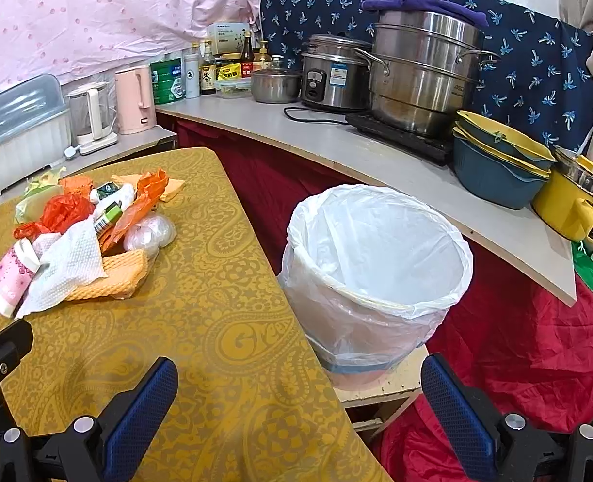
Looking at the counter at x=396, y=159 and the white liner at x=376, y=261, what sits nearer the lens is the white liner.
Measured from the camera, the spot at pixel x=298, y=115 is 833 millimetres away.
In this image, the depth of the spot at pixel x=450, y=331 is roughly 611 millimetres.
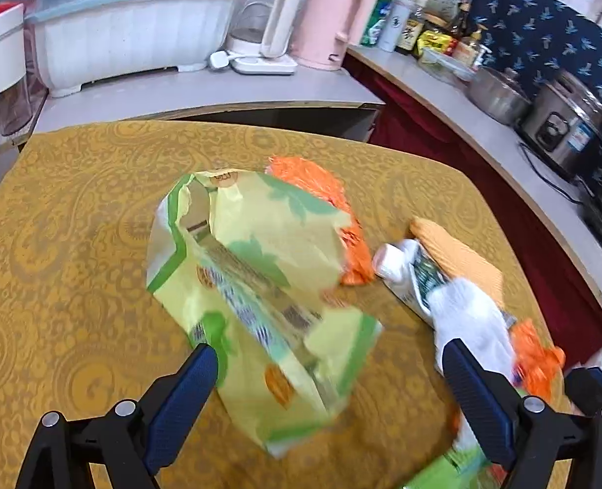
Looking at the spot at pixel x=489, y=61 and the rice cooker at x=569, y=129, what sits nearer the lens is the rice cooker at x=569, y=129.
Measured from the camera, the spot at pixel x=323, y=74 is 633 millimetres away.
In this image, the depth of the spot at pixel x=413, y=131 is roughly 653 millimetres.
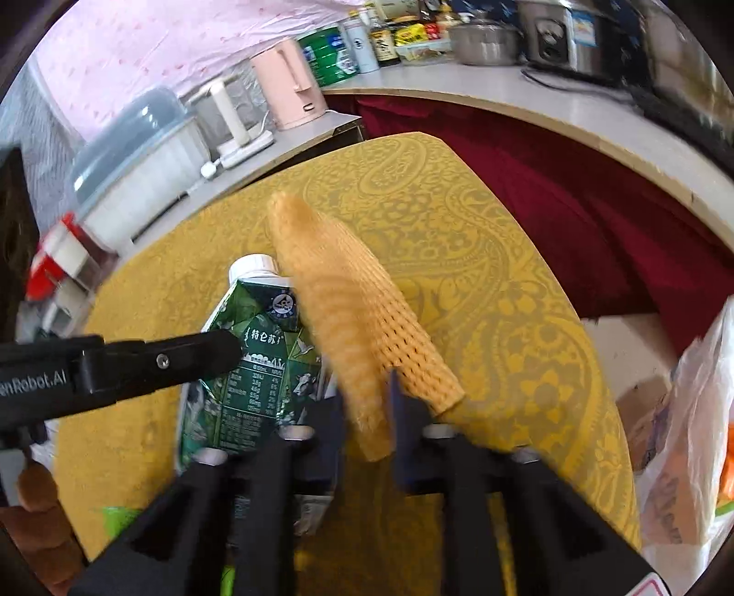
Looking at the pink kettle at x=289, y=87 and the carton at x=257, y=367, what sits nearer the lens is the carton.
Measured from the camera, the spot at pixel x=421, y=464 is 68 millimetres away.
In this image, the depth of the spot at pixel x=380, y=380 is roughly 114 millimetres.
